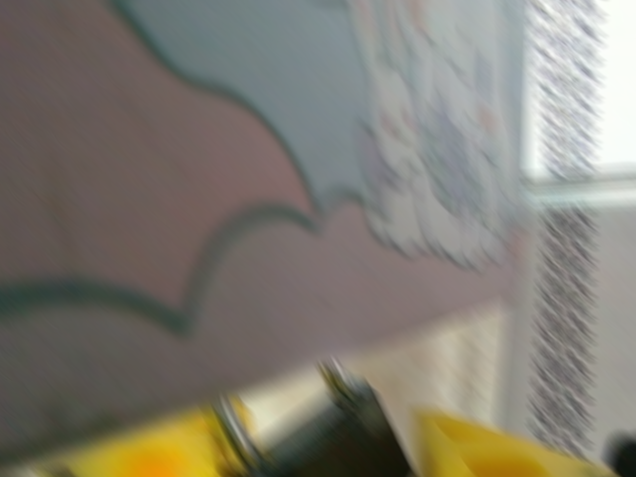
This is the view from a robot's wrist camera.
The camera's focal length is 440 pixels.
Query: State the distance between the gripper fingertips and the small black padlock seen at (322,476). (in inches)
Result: 0.8
